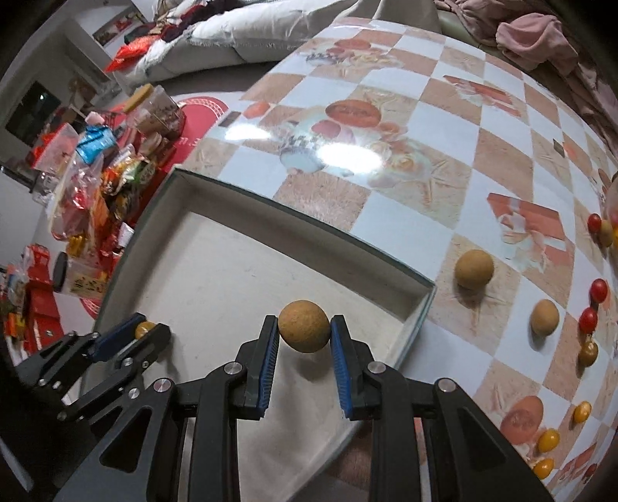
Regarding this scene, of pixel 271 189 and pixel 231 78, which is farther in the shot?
pixel 231 78

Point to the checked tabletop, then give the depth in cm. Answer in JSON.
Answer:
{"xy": [425, 162], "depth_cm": 15.7}

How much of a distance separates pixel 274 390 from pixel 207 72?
2.04m

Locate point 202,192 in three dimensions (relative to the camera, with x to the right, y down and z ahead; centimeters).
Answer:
(-8.9, -6.3, 19.0)

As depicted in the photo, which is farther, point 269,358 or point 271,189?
point 271,189

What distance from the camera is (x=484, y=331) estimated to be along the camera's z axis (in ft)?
0.39

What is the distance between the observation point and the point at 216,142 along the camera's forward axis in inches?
8.49

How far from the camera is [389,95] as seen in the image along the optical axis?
0.601ft

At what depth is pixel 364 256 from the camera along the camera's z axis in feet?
0.42

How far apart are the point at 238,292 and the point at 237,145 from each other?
0.473ft

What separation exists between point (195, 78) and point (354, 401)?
2.11 m

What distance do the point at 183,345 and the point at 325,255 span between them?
12.7 cm

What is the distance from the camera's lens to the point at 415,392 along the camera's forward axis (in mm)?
66

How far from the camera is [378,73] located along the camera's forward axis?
0.642 ft

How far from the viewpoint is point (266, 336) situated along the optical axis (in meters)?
0.10

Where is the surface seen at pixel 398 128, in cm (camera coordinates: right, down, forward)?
(8.3, -11.8, 17.1)

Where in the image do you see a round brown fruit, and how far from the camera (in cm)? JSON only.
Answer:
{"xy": [304, 326], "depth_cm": 10.7}

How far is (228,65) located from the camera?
3.446 ft

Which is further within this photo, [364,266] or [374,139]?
[374,139]

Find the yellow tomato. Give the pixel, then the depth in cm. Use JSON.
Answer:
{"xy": [144, 329], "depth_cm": 14.6}
